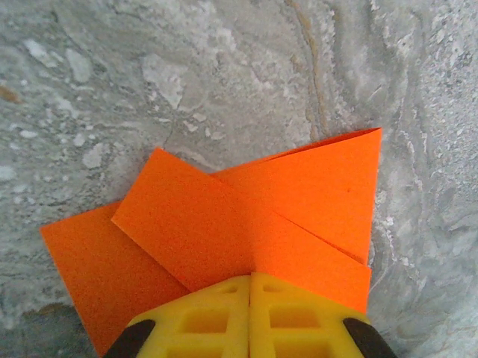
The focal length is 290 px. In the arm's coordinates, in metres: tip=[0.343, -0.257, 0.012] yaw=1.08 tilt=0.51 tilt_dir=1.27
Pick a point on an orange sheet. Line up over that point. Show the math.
Orange sheet: pixel (210, 234)
Going straight down, the gripper lands at: (246, 289)
Gap right in the image ≈ -0.012 m
Gap up in the image ≈ 0.025 m
Image right, in the arm's axes = (cos(yaw), sin(yaw)) = (cos(1.08), sin(1.08)) = (0.471, 0.882)
Image up, in the arm's axes = (-sin(yaw), cos(yaw)) = (-0.882, 0.471)
Move = gap right × image right + gap up × image up = -0.012 × (0.471, 0.882) + 0.025 × (-0.882, 0.471) = (-0.028, 0.001) m
Target = tip + move = (0.343, -0.257) + (-0.028, 0.001) = (0.315, -0.256) m
Length of the move = √((-0.028)² + 0.001²) = 0.028 m
Lined up before the move (within 0.02 m)? 0.028 ≥ 0.02, so no
